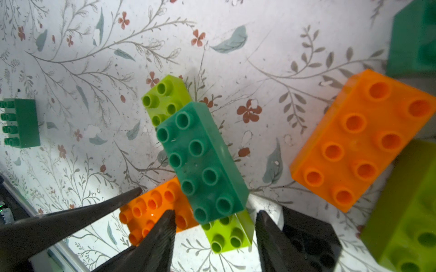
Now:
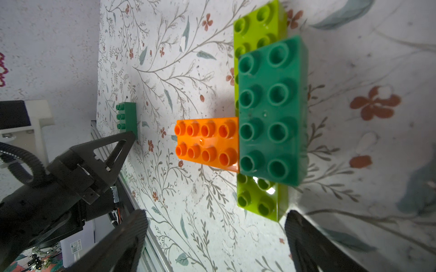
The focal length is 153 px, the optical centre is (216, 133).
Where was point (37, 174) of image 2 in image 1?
moved
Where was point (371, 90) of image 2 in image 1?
[247, 101]
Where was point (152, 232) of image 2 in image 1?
[71, 250]
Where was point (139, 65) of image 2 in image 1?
[36, 51]
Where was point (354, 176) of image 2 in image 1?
[241, 163]
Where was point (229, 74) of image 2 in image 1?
[149, 77]
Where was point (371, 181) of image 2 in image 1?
[250, 165]
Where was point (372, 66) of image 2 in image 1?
[247, 84]
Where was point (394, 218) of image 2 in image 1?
[261, 187]
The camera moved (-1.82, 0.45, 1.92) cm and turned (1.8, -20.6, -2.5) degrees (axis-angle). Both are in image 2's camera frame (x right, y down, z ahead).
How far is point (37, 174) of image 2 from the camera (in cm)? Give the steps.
Same point in image 1: it moved, so can't triangulate
Depth by eye ≈ 18.1 cm
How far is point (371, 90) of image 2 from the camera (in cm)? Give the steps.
Same point in image 1: (247, 101)
Lens distortion: small
Without the rotation = (247, 101) rotated by (-1.8, 20.6, 2.5) degrees = (313, 104)
Parallax in x = 313 − 371 = -58 px
Pixels from centre = 313 − 216 = 97 px
Depth = (focal length × move right − pixels from centre × move ahead) / parallax = (153 × (-1.82) − 97 × 1.92) / (-58) = (-278.46 − 186.24) / (-58) = -464.7 / (-58) = 8.0 cm
